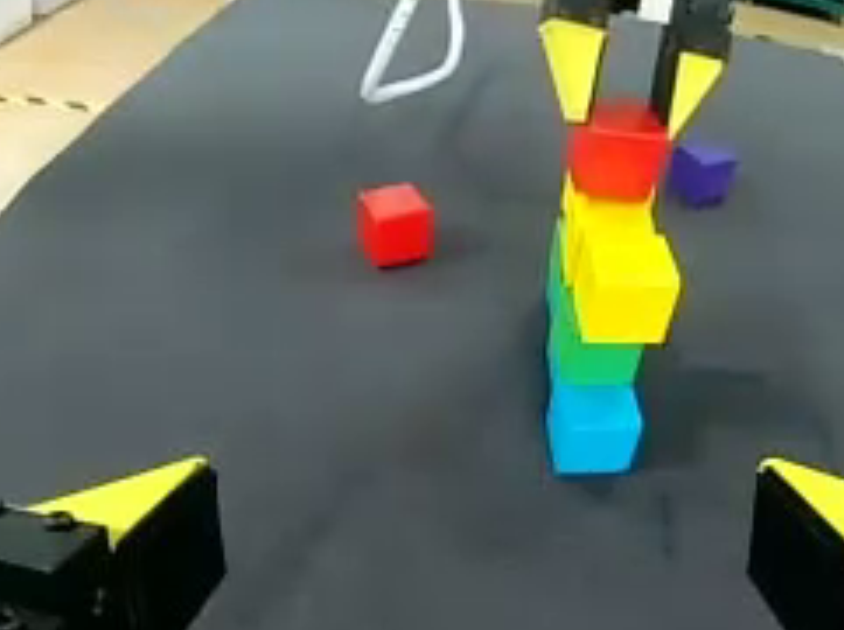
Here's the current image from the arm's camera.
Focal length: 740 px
Trimming the picture strip by strip from its bottom, does the yellow cube seen at (625, 288) survive longer than the small purple cube seen at (705, 169)?
Answer:
no
If paint floods the photo upward from the bottom, does the yellow cube seen at (625, 288) stay clear of it longer than the blue cube seen at (597, 421)?
Answer:
yes
If one sentence says the small purple cube seen at (705, 169) is not left of centre and another says the small purple cube seen at (705, 169) is not right of centre, which sentence is wrong, the second or the first?
Answer:
the second
Which way should the red cube seen at (618, 152) slide to reach the farther side edge of the photo, left or right?
Answer:
left
